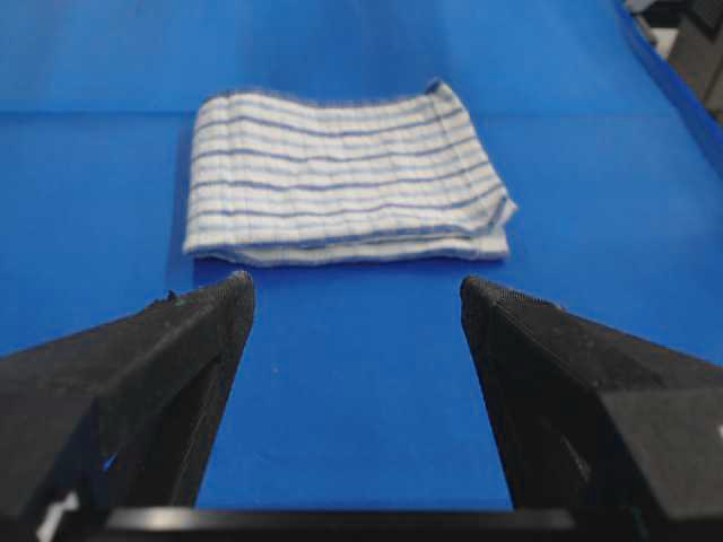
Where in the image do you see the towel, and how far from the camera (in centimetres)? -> (345, 174), 44 centimeters
